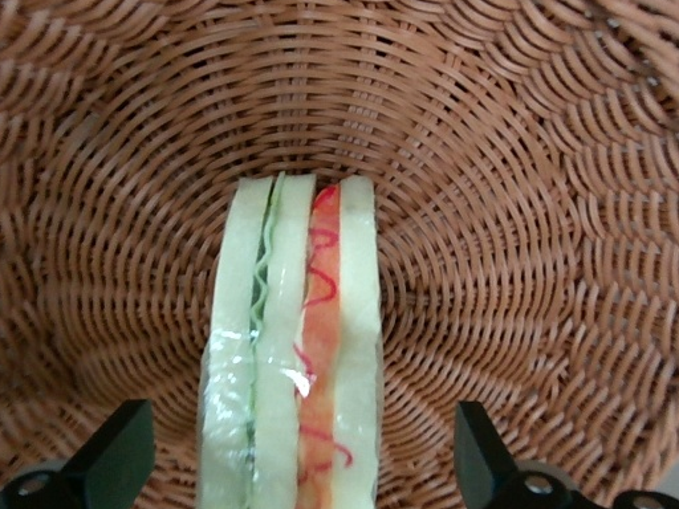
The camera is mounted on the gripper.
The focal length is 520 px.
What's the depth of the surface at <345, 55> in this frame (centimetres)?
That's 17.4 centimetres.

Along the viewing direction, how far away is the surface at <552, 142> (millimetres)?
The surface at <552, 142> sits about 187 millimetres away.

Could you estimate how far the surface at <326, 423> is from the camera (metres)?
About 0.142 metres from the camera.

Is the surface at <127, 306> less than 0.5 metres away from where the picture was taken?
yes

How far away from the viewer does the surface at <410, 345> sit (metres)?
Its depth is about 0.220 metres.

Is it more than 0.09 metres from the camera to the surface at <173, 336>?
yes

